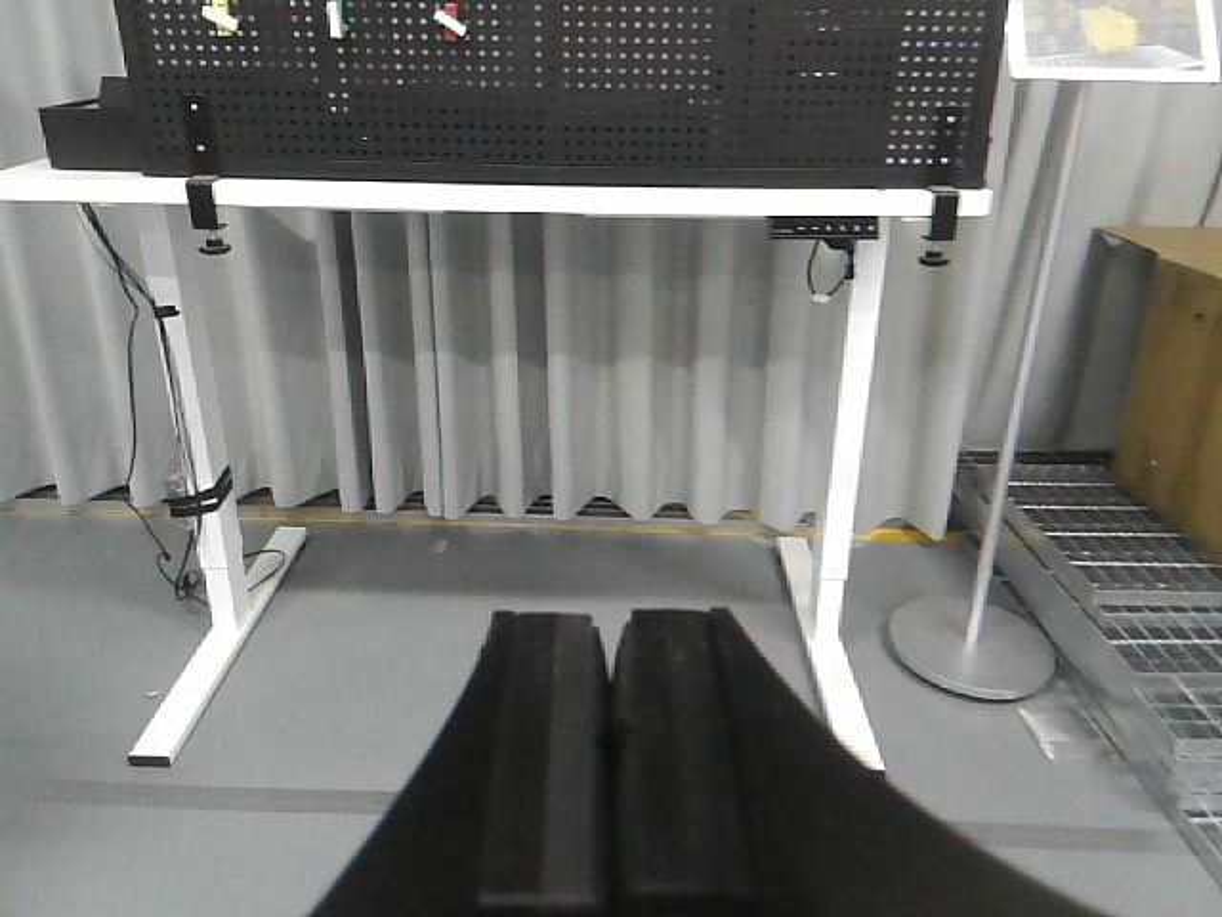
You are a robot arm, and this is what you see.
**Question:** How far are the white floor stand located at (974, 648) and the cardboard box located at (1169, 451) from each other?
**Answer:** About 0.52 m

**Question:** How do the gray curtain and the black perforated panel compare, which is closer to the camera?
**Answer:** The black perforated panel

